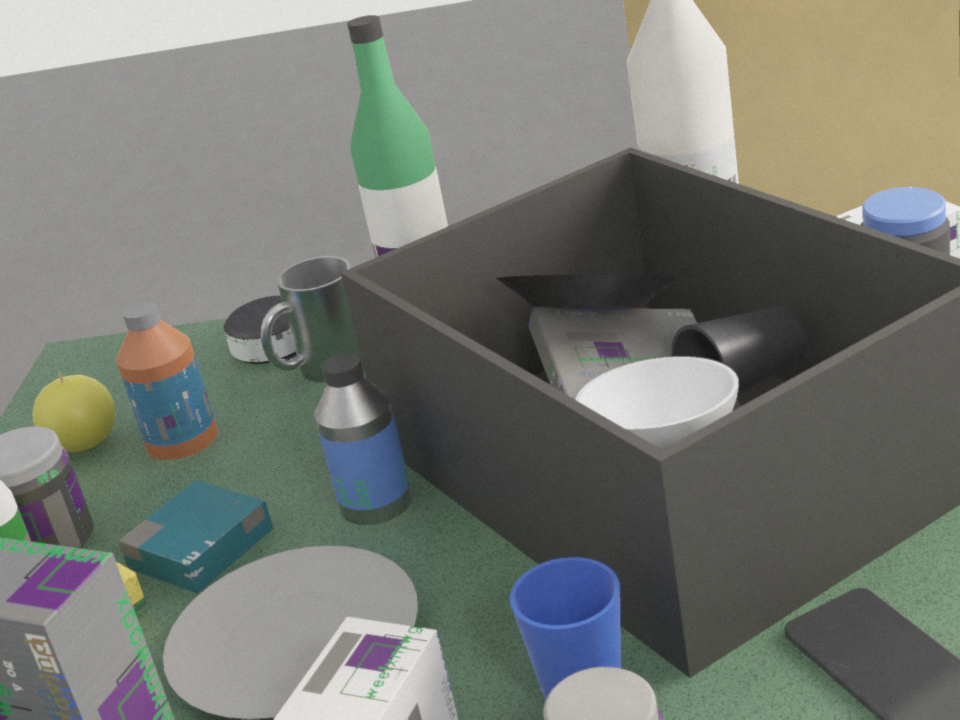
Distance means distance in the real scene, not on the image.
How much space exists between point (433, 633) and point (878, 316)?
42.9cm

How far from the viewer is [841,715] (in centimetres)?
88.5

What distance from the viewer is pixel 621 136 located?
4046mm

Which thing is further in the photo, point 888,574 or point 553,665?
point 888,574

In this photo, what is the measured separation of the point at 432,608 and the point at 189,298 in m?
2.67

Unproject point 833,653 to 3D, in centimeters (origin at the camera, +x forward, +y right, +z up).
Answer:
(92.1, 22.5, -18.7)

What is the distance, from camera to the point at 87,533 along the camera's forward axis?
1191 mm

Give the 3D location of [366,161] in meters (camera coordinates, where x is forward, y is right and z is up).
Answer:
(1.345, -0.105, 0.184)

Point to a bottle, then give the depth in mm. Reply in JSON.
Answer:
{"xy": [390, 150], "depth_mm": 1334}

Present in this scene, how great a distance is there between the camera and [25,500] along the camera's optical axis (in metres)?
1.14

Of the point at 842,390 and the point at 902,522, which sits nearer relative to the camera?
the point at 842,390

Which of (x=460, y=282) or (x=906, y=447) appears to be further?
(x=460, y=282)

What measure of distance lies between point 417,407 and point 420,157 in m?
0.31

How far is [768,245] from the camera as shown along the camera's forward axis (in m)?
1.16

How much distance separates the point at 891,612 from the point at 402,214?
62.0 centimetres

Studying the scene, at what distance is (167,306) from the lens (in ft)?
11.77

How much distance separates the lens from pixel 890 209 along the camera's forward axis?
3.809 ft

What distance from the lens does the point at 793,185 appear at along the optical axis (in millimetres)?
2667

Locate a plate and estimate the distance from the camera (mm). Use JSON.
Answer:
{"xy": [277, 625], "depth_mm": 1051}
